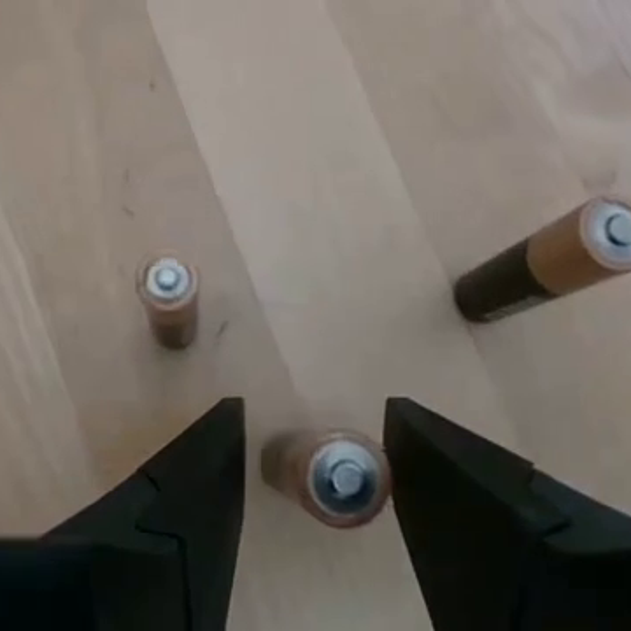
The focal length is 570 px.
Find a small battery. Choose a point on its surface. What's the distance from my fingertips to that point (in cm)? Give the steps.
Where the fingertips would meet: at (321, 418), depth ≈ 10.9 cm
Small battery: at (589, 246), depth ≈ 9.2 cm
Forward = object depth − fingertip depth = 9.2 − 10.9 = -1.7 cm
Right of the fingertips ≈ 4.2 cm
Down from the fingertips ≈ -3.1 cm
Total distance = √(forward² + right² + down²) = √((-1.7)² + 4.2² + (-3.1)²) = 5.5 cm
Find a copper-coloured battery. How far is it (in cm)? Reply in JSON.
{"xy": [165, 274], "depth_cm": 8.6}
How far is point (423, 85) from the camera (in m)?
0.147
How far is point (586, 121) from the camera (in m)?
0.152
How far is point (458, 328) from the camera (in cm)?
13.6
